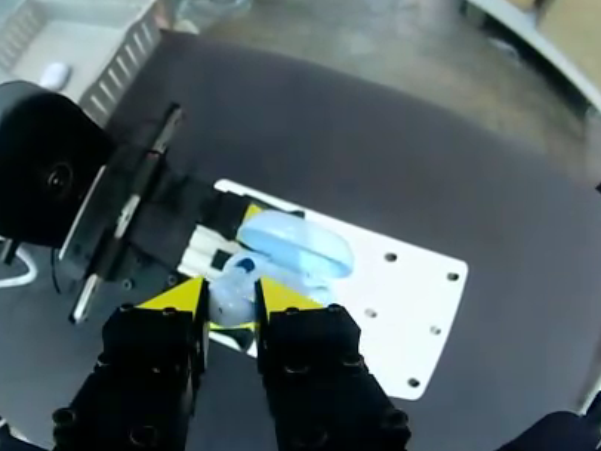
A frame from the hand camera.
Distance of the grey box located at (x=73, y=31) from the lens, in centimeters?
35.3
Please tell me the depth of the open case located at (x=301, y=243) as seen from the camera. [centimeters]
11.8
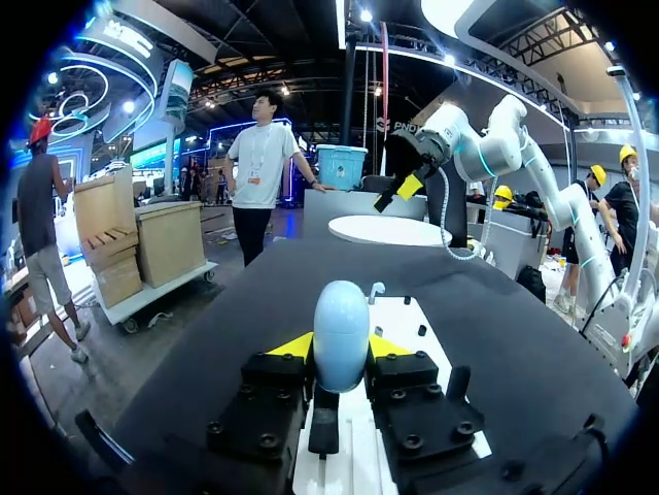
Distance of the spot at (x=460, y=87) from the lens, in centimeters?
338.3
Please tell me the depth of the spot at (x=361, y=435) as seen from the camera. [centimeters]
12.5
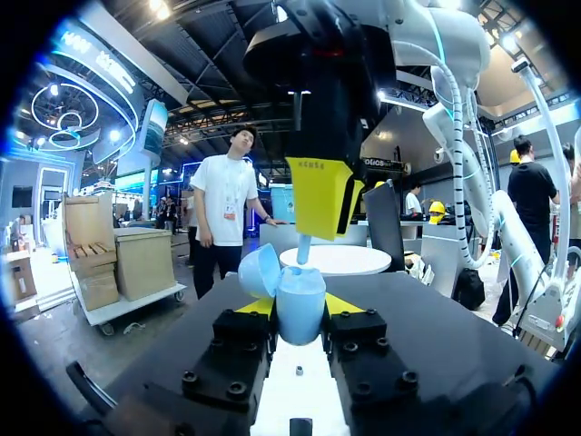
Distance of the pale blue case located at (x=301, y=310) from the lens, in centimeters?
9.0
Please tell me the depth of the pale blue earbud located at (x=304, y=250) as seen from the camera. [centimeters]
10.6
